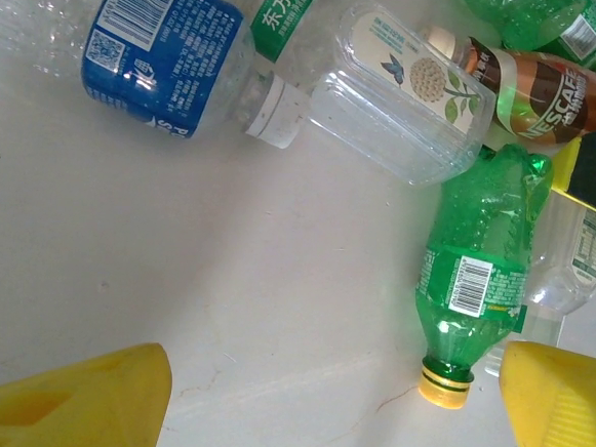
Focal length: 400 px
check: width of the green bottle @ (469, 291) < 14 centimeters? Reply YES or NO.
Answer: YES
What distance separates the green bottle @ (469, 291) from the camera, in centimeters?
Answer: The green bottle @ (469, 291) appears at a camera distance of 21.9 centimeters.
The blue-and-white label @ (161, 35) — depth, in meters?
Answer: From the viewpoint of this photo, the blue-and-white label @ (161, 35) is 0.147 meters away.
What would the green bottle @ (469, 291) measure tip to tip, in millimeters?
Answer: Lengthwise, the green bottle @ (469, 291) comes in at around 161 millimeters.
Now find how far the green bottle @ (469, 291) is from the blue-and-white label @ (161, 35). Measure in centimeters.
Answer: In the real scene, the blue-and-white label @ (161, 35) and the green bottle @ (469, 291) are separated by 18.9 centimeters, point to point.
